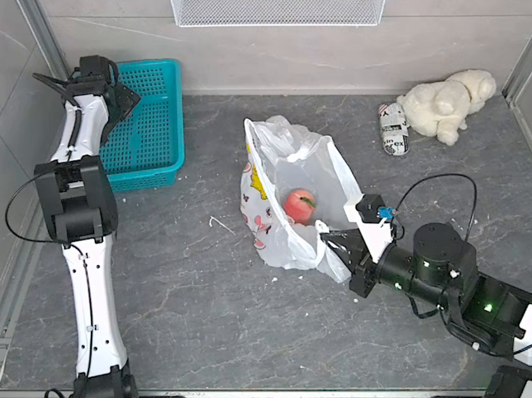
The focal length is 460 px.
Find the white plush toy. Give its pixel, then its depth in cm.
(436, 109), 106.0 cm
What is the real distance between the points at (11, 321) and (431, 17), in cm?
110.1
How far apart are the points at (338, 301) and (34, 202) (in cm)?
73.7
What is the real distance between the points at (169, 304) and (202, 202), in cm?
22.9
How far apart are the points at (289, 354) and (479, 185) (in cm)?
57.6
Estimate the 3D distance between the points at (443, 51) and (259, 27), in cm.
46.9
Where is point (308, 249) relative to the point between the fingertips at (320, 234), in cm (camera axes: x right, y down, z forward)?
-1.6, 3.0, 2.8
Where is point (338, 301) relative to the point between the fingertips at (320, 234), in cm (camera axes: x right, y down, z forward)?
5.4, 16.3, 16.2
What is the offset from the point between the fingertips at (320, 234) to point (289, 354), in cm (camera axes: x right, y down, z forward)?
-4.5, 23.6, 10.2
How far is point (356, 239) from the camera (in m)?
0.636
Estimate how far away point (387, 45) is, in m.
1.144
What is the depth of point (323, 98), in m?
1.226
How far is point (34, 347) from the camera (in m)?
0.836
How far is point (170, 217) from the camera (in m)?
1.000
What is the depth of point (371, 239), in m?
0.632
